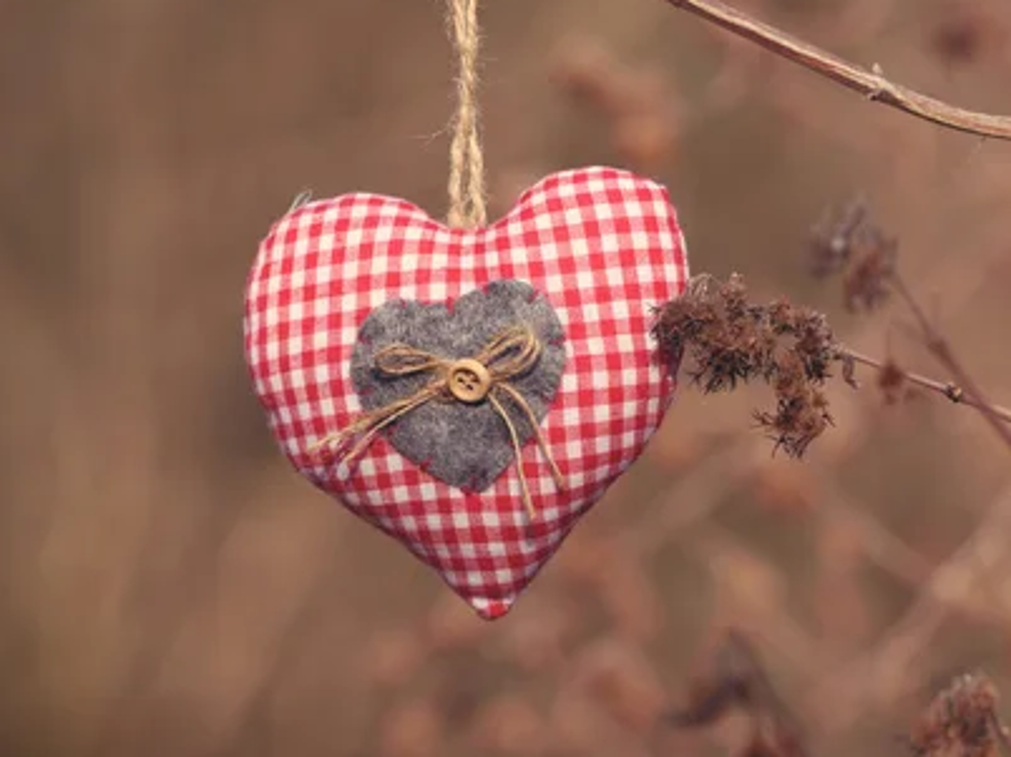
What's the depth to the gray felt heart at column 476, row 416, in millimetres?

483 mm

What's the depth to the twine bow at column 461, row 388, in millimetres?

475 mm

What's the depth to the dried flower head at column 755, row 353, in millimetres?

431 mm

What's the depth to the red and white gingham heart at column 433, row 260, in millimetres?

491 mm

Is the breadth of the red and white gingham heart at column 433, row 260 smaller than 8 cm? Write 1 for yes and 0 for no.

0

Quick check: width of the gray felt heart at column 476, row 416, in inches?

2 in

